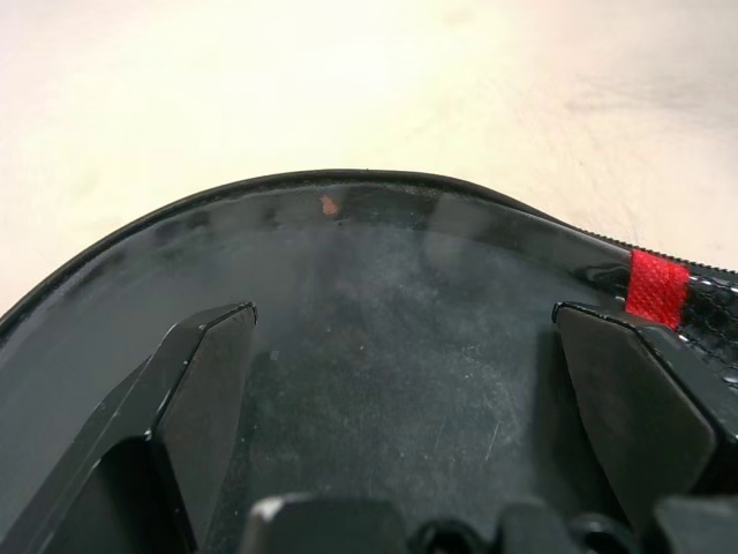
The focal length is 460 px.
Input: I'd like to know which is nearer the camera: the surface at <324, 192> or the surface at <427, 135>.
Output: The surface at <324, 192> is closer.
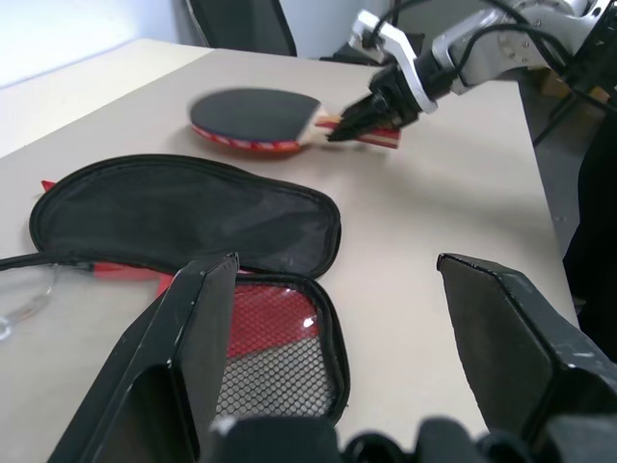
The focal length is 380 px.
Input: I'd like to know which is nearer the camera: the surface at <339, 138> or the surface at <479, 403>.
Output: The surface at <479, 403> is closer.
